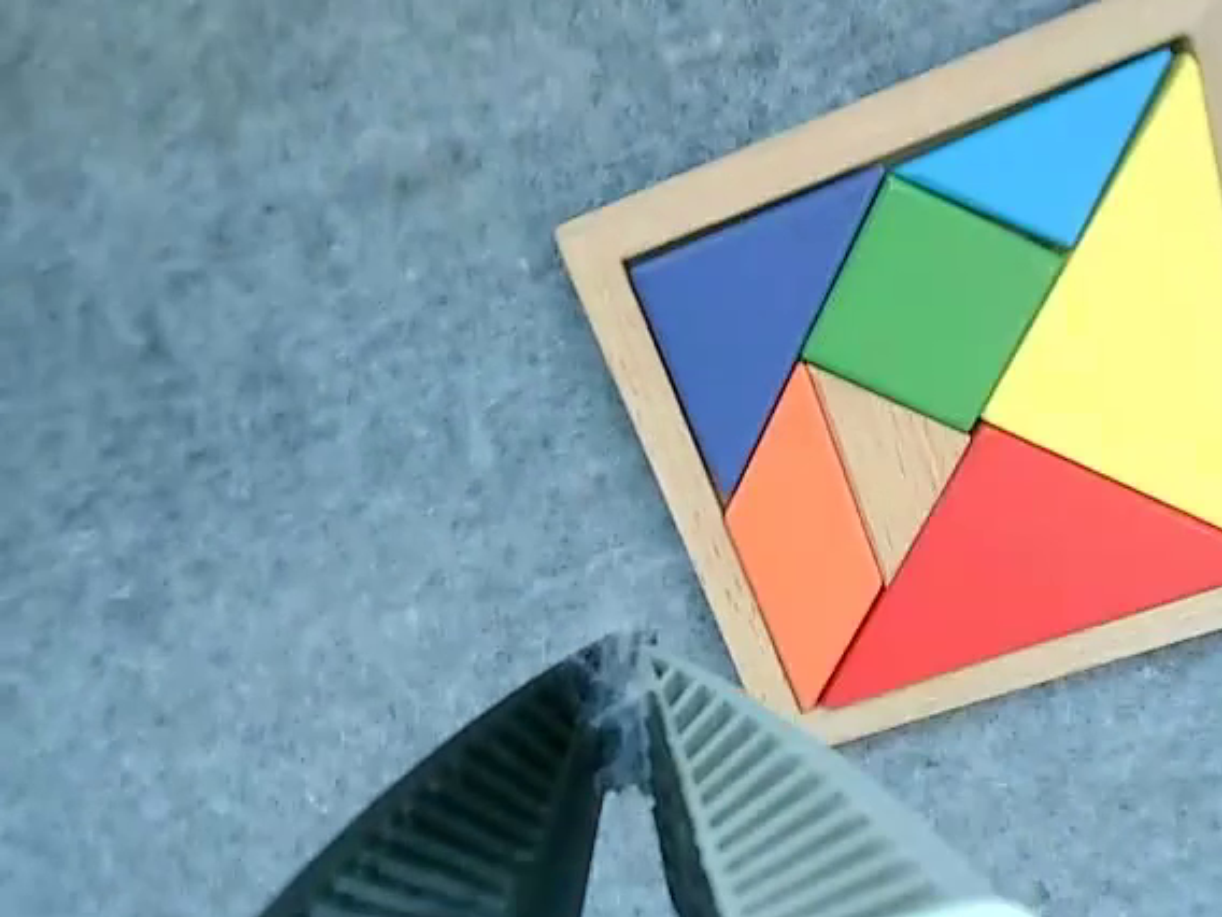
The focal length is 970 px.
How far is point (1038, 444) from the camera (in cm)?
18.1
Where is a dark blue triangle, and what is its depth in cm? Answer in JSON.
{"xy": [743, 302], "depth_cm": 17.4}
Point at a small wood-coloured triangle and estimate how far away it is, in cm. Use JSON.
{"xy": [893, 461], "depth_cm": 18.3}
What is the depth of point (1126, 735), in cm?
21.3
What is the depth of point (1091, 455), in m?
0.181
